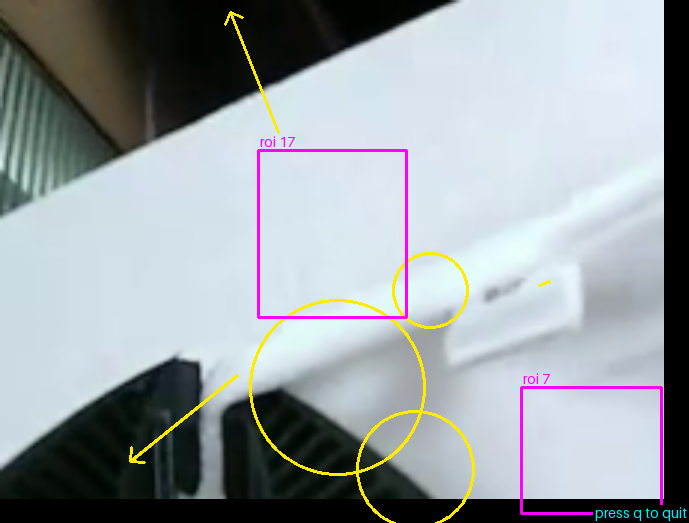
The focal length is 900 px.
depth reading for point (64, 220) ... 58.0 centimeters
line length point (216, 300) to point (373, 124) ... 13.3 centimeters
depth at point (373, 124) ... 50.9 centimeters
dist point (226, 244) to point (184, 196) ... 5.9 centimeters
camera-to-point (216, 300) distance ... 47.7 centimeters
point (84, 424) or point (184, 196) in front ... Point (84, 424)
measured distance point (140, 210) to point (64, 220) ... 6.3 centimeters
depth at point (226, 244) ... 50.1 centimeters
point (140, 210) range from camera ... 55.3 centimeters
